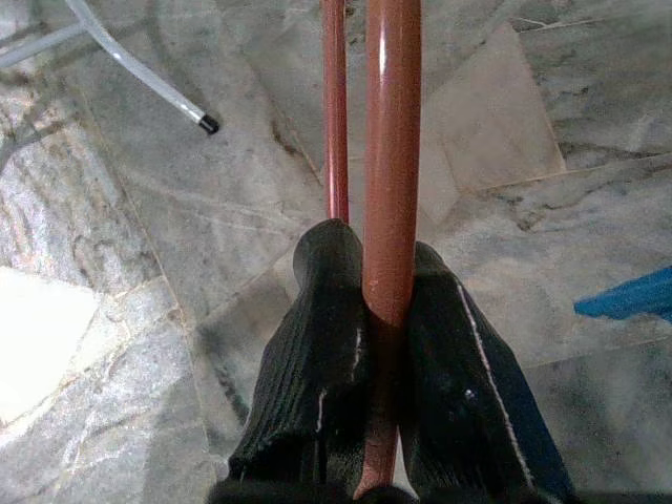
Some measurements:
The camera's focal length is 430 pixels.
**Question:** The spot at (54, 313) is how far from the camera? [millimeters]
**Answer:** about 670 millimeters

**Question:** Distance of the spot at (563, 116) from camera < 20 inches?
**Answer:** no

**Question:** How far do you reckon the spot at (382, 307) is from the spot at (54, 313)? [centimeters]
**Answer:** about 75.9 centimeters

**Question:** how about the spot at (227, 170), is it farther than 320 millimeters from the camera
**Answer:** yes

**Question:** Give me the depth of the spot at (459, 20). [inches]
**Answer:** about 31.4 inches

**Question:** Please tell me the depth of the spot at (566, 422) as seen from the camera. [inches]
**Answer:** about 24.1 inches

